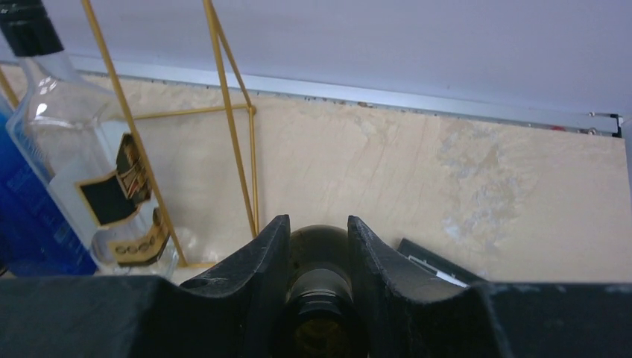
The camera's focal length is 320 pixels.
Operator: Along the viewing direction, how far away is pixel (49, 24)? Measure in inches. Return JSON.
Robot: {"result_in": 8.6}
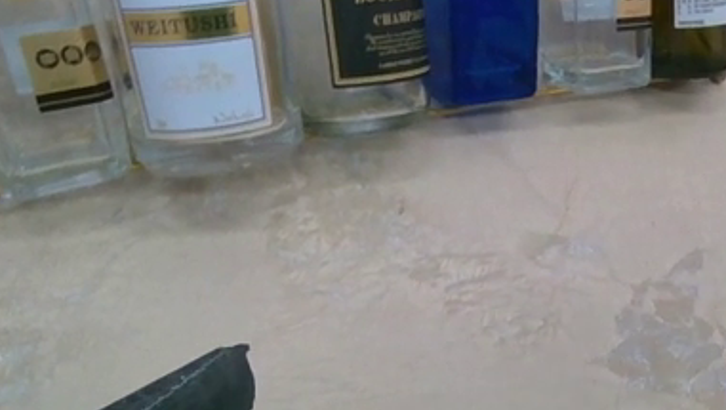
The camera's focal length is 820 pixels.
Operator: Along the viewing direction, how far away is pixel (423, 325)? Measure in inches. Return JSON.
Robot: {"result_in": 18.5}
